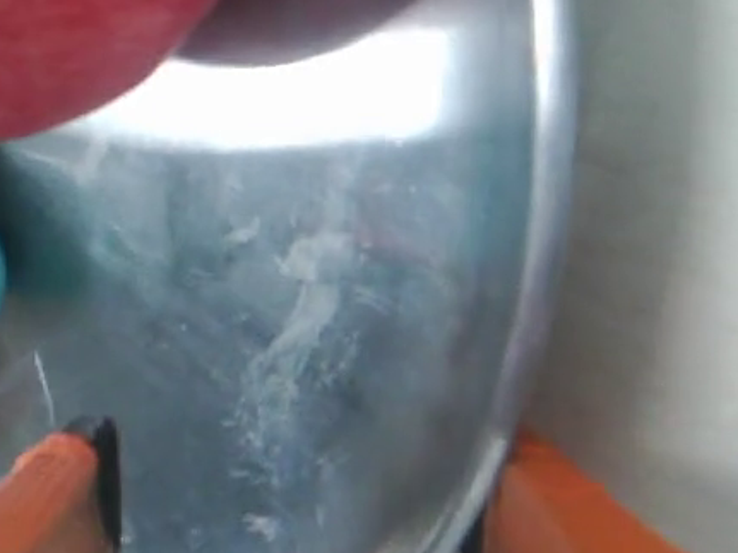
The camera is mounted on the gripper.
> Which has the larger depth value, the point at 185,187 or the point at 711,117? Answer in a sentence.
The point at 185,187 is deeper.
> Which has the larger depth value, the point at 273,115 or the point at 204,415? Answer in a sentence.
The point at 204,415 is deeper.
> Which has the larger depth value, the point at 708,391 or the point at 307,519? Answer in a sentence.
The point at 307,519 is deeper.
